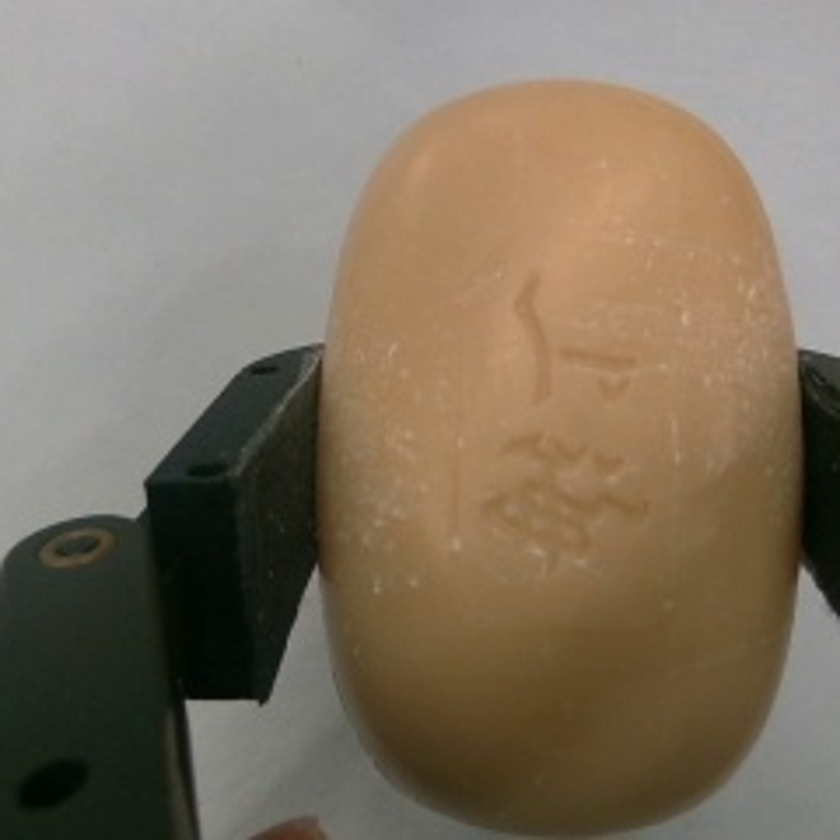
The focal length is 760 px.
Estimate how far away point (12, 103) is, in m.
0.17
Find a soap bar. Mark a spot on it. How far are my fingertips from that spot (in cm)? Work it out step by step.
Where the fingertips would meet: pixel (537, 387), depth ≈ 10.8 cm
Soap bar: pixel (561, 446), depth ≈ 7.9 cm
Forward = object depth − fingertip depth = 7.9 − 10.8 = -2.9 cm
Right of the fingertips ≈ 0.1 cm
Down from the fingertips ≈ 0.7 cm
Distance = √(forward² + right² + down²) = √((-2.9)² + 0.1² + 0.7²) = 3.0 cm
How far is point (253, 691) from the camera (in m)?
0.08
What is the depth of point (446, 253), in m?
0.09
